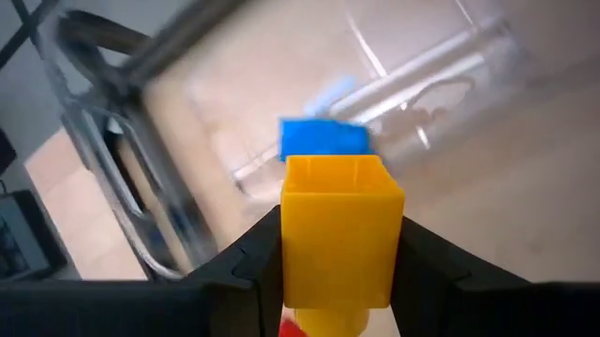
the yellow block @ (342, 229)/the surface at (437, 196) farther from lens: surface at (437, 196)
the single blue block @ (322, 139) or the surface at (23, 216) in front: single blue block @ (322, 139)
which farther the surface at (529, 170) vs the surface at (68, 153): surface at (68, 153)
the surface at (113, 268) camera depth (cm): 32
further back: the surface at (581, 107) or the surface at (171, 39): surface at (171, 39)
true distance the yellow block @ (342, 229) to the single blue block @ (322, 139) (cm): 12
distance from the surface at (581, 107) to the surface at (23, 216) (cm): 238
